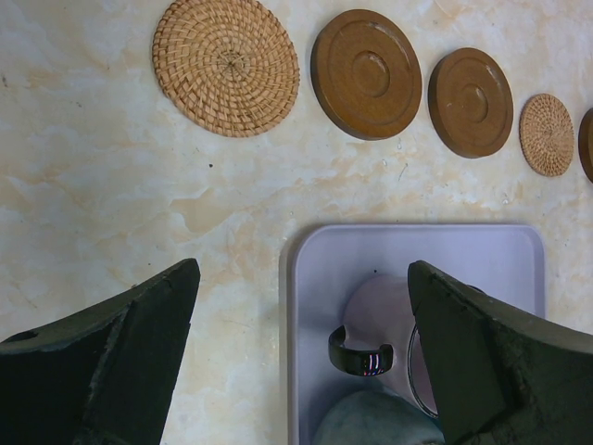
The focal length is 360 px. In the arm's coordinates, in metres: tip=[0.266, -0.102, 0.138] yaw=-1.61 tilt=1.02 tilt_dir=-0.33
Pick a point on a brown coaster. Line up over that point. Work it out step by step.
Brown coaster: pixel (547, 132)
Where the gripper would land: (234, 263)
Gap right in the image ~ 0.364 m
Gap up in the image ~ 0.148 m
Image right, in the arm's axes = (cos(yaw), sin(yaw)) = (cos(-1.61), sin(-1.61)) = (-0.039, -0.999)
Image up, in the arm's axes = (-sin(yaw), cos(yaw)) = (0.999, -0.039)
Move = gap right * image right + gap up * image up = 0.364 * (-0.039, -0.999) + 0.148 * (0.999, -0.039) = (0.134, -0.369) m
New position = tip + move = (0.266, -0.102) + (0.134, -0.369) = (0.400, -0.471) m
Length of the move = sqrt(0.134**2 + (-0.369)**2) = 0.393 m
Lined up before moving (within 0.02 m)? 0.393 >= 0.02, so no
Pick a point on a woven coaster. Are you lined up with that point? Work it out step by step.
Woven coaster: pixel (225, 62)
Where the gripper would land: (234, 263)
Gap right in the image ~ -0.012 m
Gap up in the image ~ 0.143 m
Image right, in the arm's axes = (cos(yaw), sin(yaw)) = (cos(-1.61), sin(-1.61)) = (-0.039, -0.999)
Image up, in the arm's axes = (-sin(yaw), cos(yaw)) = (0.999, -0.039)
Move = gap right * image right + gap up * image up = -0.012 * (-0.039, -0.999) + 0.143 * (0.999, -0.039) = (0.143, 0.006) m
New position = tip + move = (0.266, -0.102) + (0.143, 0.006) = (0.409, -0.096) m
Length of the move = sqrt(0.143**2 + 0.006**2) = 0.143 m
Lined up (within 0.02 m)? 0.143 >= 0.02, so no
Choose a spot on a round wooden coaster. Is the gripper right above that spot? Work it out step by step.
Round wooden coaster: pixel (365, 69)
Where the gripper would land: (234, 263)
Gap right in the image ~ 0.107 m
Gap up in the image ~ 0.163 m
Image right, in the arm's axes = (cos(yaw), sin(yaw)) = (cos(-1.61), sin(-1.61)) = (-0.039, -0.999)
Image up, in the arm's axes = (-sin(yaw), cos(yaw)) = (0.999, -0.039)
Move = gap right * image right + gap up * image up = 0.107 * (-0.039, -0.999) + 0.163 * (0.999, -0.039) = (0.159, -0.113) m
New position = tip + move = (0.266, -0.102) + (0.159, -0.113) = (0.425, -0.215) m
Length of the move = sqrt(0.159**2 + (-0.113)**2) = 0.195 m
Lined up (within 0.02 m)? 0.195 >= 0.02, so no
